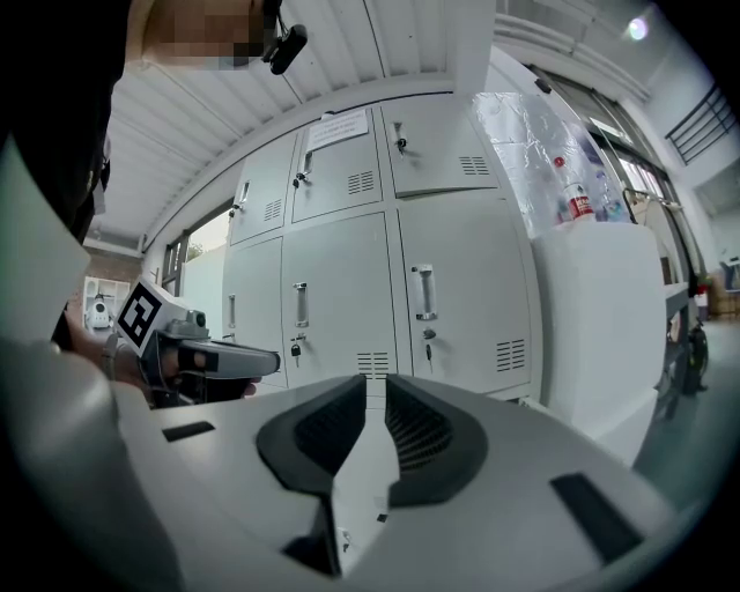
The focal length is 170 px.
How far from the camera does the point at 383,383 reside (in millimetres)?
353

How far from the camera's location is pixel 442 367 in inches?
12.69

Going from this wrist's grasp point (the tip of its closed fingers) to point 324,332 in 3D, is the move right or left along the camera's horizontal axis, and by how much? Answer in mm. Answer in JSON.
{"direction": "left", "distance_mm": 107}

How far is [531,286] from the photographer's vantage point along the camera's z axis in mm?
299

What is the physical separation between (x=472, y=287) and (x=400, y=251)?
16.7 cm

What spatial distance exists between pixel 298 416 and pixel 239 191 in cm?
84.1

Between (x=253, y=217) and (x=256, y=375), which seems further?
(x=253, y=217)

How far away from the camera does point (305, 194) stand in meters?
0.453

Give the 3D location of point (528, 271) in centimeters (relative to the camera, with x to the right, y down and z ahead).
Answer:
(33.7, -4.5, 30.2)

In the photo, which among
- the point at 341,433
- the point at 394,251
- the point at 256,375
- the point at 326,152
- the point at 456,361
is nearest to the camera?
the point at 341,433

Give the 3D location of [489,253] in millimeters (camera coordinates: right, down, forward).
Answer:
(245, -80, 323)

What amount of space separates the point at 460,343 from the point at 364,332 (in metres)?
0.201

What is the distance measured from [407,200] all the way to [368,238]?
0.129 meters

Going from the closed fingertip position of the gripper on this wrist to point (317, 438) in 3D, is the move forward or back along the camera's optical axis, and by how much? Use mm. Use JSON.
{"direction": "back", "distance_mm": 50}

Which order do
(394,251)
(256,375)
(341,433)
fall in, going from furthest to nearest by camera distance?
1. (394,251)
2. (256,375)
3. (341,433)

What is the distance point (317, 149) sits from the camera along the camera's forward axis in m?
0.467

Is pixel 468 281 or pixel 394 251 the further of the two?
pixel 394 251

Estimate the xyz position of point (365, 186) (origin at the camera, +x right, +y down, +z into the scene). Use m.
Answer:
(-0.018, -0.270, 0.408)

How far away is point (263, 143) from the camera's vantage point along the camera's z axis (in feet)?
3.729

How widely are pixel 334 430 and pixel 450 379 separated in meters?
0.324

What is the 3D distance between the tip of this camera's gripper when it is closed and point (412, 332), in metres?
0.256

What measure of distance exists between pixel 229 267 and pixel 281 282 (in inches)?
10.52

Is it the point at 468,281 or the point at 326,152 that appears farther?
the point at 326,152

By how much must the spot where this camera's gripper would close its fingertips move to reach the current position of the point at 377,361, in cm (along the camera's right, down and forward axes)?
(1.7, 9.6, 25.4)

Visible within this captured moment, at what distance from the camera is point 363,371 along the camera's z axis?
14.40 inches

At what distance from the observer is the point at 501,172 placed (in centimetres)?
33.0

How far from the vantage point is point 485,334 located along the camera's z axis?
0.311 meters
